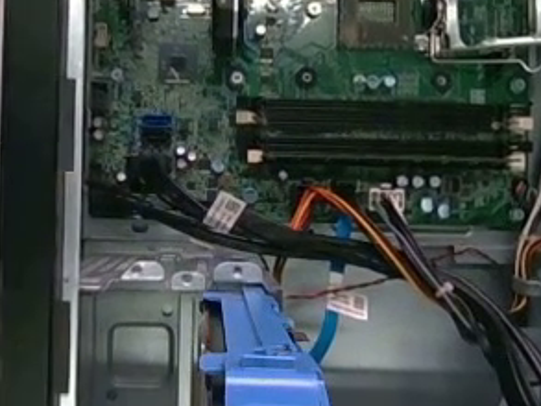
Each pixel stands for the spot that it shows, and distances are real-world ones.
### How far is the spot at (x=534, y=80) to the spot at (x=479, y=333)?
0.163 m or so.

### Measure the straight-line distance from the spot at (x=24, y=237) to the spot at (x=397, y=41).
It's about 0.252 m.

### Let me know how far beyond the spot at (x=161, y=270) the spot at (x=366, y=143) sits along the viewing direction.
0.140 m behind.

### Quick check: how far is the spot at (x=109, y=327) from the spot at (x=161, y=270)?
The distance is about 0.165 m.

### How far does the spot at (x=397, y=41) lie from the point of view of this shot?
0.413 m, roughly.

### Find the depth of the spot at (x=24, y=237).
0.242 m from the camera.

